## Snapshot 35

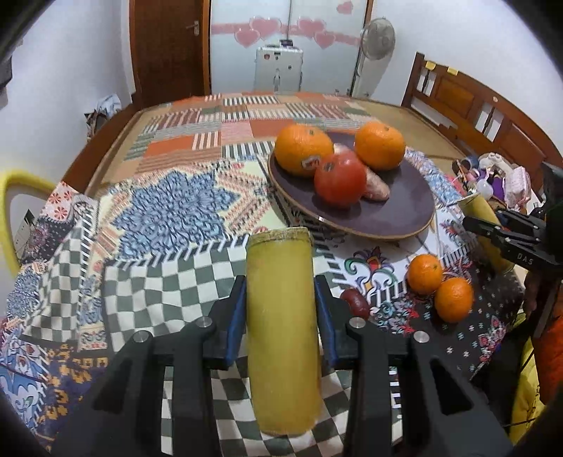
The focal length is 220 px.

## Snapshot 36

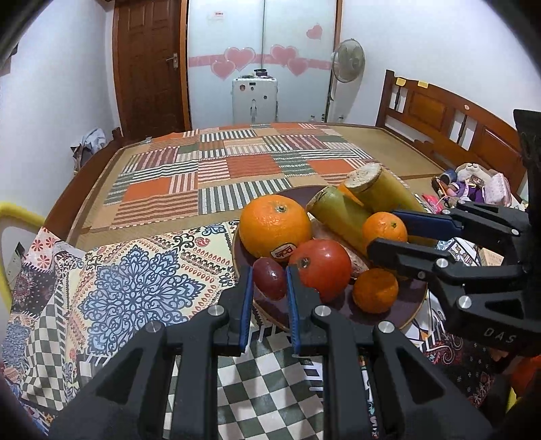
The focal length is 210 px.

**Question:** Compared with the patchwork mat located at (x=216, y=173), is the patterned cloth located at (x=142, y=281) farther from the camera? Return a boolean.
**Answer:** False

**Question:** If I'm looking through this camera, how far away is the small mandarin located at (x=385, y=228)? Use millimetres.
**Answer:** 116 mm, roughly.

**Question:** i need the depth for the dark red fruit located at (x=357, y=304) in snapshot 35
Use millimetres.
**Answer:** 133 mm, roughly.

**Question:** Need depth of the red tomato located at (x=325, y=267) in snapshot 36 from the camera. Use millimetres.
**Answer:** 131 mm.

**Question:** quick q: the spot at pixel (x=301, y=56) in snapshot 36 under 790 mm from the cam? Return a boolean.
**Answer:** False

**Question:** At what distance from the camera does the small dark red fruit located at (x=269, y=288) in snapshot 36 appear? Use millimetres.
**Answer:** It's about 111 mm away.

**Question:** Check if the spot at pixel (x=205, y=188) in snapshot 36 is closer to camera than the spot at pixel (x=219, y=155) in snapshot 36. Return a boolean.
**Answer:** True

